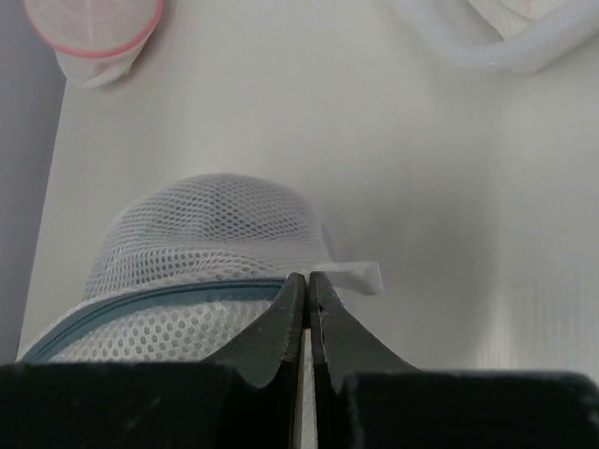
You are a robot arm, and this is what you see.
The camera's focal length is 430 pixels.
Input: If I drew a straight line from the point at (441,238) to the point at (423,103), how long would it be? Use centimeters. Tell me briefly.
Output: roughly 10.9 cm
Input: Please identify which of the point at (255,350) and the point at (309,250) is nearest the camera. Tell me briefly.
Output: That's the point at (255,350).
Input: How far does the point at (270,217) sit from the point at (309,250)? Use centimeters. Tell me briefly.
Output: They're about 2.7 cm apart.
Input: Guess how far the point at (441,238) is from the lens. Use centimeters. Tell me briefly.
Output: Estimated at 31.0 cm.
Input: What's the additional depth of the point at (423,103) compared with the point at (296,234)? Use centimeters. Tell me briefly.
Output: by 14.3 cm
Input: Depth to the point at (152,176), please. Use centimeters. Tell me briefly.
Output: Looks like 52.4 cm.
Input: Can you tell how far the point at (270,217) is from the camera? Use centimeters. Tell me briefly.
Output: Around 19.7 cm.
